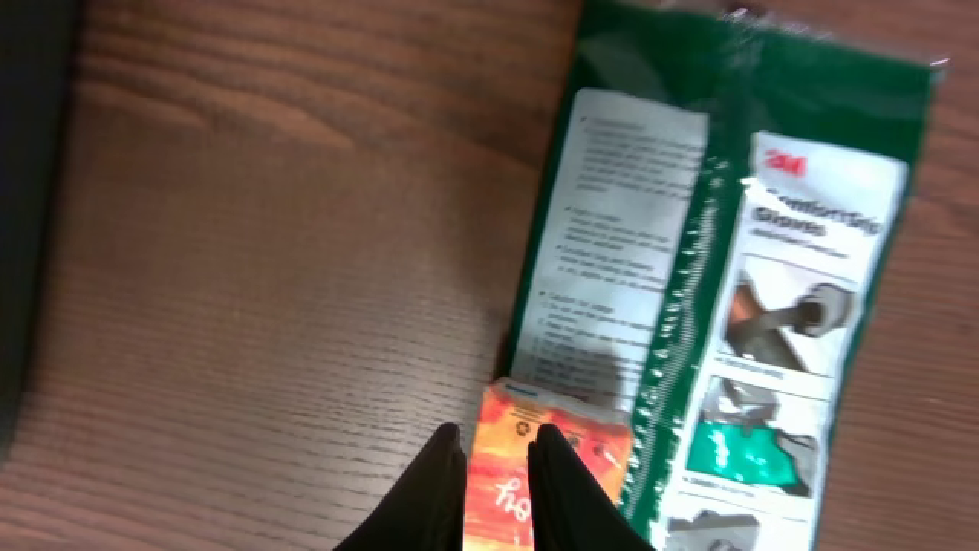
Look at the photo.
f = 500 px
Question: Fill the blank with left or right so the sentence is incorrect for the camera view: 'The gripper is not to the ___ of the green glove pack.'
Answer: Left

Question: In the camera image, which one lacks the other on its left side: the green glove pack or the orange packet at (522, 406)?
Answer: The orange packet

